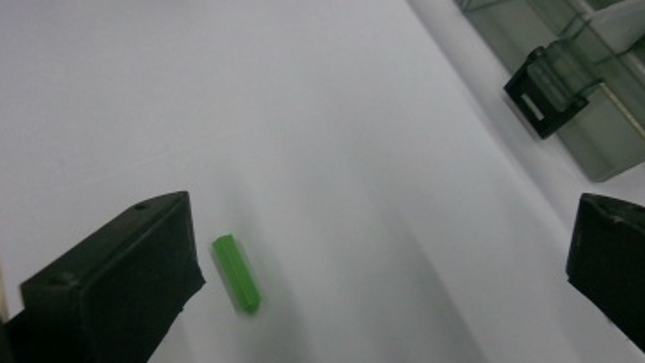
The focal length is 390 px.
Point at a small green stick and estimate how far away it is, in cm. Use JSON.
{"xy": [236, 273], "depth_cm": 12.3}
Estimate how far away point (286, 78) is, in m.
0.157
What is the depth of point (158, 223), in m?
0.074
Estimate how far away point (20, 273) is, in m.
0.120
